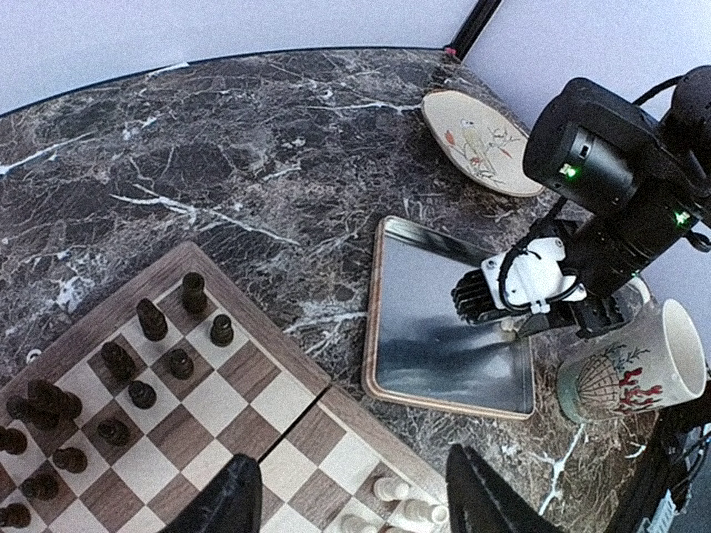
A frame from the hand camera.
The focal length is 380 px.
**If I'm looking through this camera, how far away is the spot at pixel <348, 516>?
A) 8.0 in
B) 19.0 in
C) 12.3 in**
A

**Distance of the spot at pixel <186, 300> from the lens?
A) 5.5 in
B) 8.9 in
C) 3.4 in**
B

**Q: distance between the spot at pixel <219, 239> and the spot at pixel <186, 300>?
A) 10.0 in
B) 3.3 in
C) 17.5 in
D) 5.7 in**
B

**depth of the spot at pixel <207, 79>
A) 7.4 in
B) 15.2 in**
B

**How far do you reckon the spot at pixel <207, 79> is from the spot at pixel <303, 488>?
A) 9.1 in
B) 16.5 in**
B

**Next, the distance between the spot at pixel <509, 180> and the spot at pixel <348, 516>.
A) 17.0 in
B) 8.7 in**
A

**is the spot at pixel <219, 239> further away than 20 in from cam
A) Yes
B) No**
B

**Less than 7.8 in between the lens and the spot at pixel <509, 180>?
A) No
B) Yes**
A

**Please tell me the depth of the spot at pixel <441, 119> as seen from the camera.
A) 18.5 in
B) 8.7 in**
A

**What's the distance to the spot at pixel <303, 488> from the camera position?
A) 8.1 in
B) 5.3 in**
A

